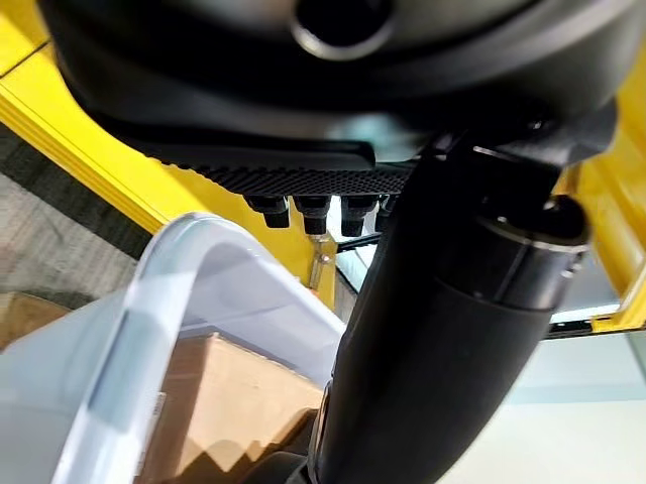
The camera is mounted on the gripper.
**Ranking the surface at (54, 330) and the surface at (6, 153) by distance from the camera, which comes out farther?**
The surface at (6, 153).

**Identify whichever of the surface at (82, 346) and the surface at (407, 436) lies farther from the camera.**
The surface at (82, 346).

**What's the distance from my viewpoint to the surface at (392, 286), in cm? A rough figure will do. Say it as you would aloud.**
Six centimetres.

**What's the 3D distance the surface at (6, 153) to the surface at (54, 330), in cm? A rough figure will do. Say it as you would aloud.**
Forty-four centimetres.

**Distance of the surface at (216, 341) from the lens, in cm? A rough figure will do. Say it as you would aloud.**
Thirty-three centimetres.

**Could you estimate how far the surface at (118, 193) is from the camera, in cm? A rough figure will do. Say it as you would aloud.**
Forty-five centimetres.

